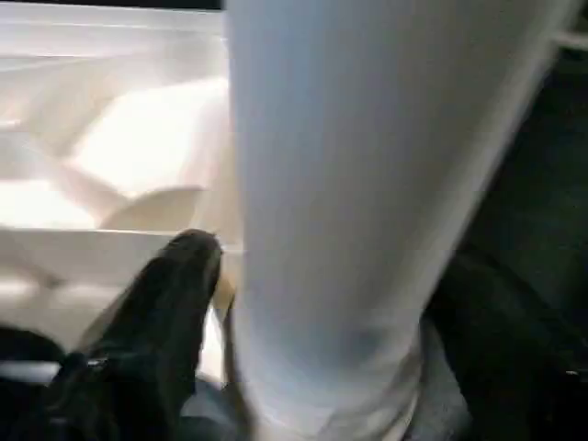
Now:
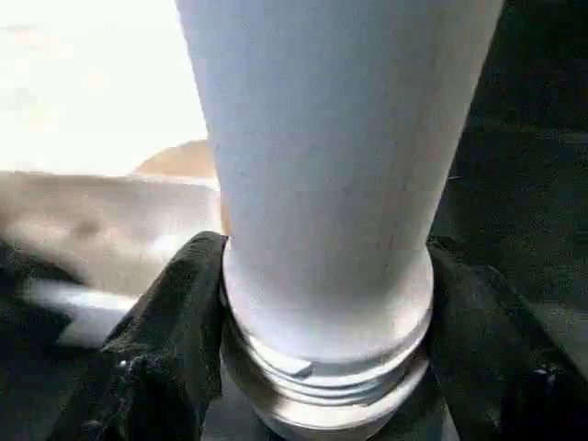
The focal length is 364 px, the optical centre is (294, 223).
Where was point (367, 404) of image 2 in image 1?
out of view
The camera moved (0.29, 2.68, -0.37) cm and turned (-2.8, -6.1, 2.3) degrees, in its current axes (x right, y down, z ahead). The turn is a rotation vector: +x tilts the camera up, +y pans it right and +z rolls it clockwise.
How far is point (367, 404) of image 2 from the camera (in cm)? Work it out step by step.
Match in image 1: out of view, so can't triangulate
Estimated depth ≈ 8.2 cm
